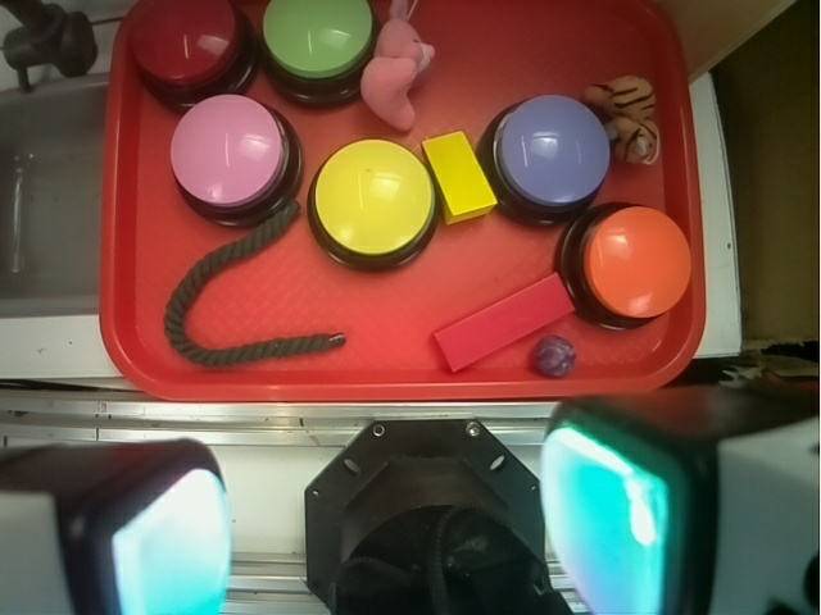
### What is the longest dimension of the yellow block?
Options: 3 centimetres | 6 centimetres
6 centimetres

### how wide the yellow block is?
Options: 2 centimetres | 3 centimetres
3 centimetres

